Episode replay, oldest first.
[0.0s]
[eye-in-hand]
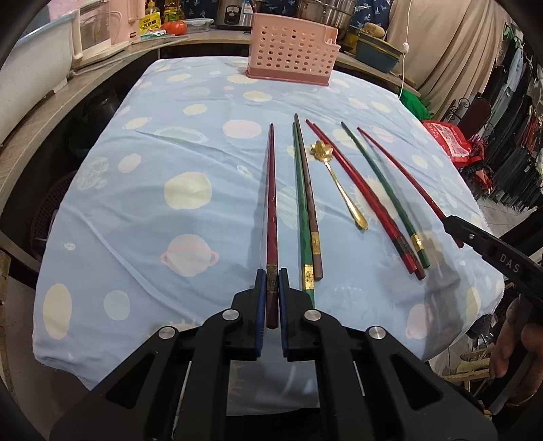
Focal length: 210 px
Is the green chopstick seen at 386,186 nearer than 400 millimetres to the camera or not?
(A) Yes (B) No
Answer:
A
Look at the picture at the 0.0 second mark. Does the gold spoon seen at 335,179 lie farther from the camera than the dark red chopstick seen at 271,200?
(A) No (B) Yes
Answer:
B
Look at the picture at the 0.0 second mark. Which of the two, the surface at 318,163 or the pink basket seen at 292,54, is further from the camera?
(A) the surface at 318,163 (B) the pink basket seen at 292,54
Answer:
B
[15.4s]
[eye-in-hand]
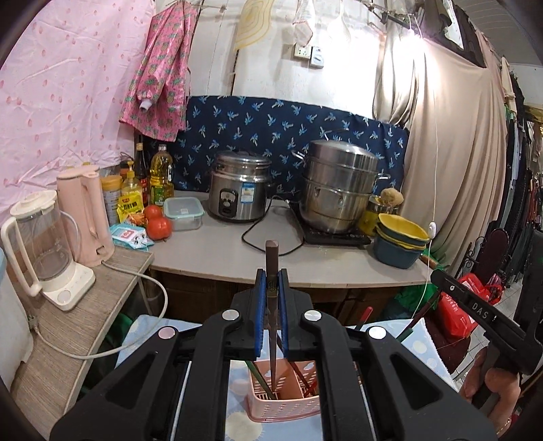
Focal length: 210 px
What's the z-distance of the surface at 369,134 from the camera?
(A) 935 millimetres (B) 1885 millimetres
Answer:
A
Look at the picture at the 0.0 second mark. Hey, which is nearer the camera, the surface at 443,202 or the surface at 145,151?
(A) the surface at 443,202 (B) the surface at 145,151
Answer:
B
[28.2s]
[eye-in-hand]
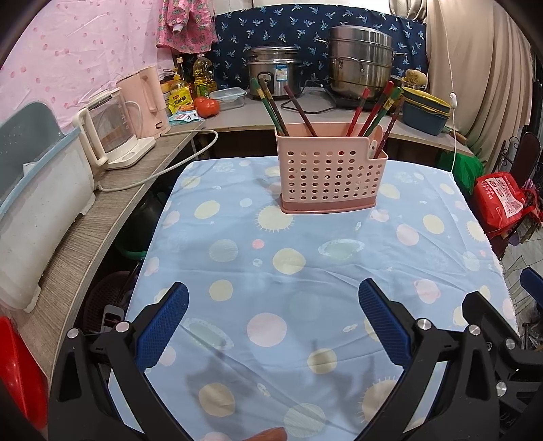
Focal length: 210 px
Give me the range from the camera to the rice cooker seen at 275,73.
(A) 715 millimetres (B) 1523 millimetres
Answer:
A
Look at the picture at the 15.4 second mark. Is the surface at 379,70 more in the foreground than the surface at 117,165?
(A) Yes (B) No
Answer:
B
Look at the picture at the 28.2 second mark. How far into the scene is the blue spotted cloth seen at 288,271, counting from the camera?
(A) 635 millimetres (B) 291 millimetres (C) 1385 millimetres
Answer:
B
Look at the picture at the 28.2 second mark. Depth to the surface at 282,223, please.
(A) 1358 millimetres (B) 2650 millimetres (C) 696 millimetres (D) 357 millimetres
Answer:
D
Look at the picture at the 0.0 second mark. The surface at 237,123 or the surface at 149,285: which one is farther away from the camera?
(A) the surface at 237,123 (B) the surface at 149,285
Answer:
A
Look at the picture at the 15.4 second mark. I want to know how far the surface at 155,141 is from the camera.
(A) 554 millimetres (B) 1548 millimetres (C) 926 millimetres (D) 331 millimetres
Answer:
C
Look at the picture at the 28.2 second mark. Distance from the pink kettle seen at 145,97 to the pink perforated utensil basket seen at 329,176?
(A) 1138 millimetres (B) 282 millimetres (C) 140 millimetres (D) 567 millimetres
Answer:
D
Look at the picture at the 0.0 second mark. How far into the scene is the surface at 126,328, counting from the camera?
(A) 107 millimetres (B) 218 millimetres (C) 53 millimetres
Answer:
A
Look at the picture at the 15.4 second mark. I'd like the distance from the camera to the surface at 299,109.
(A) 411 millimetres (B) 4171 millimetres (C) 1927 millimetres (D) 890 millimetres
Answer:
D
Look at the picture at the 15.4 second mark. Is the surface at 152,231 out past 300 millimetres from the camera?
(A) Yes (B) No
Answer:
A
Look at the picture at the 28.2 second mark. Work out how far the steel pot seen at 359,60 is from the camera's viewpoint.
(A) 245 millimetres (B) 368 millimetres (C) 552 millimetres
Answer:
C
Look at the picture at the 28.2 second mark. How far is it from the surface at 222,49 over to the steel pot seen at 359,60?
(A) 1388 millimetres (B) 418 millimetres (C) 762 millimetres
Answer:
C
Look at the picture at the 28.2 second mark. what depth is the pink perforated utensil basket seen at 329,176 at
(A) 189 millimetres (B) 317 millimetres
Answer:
B
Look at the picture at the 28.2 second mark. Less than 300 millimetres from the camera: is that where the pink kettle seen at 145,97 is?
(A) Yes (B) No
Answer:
B
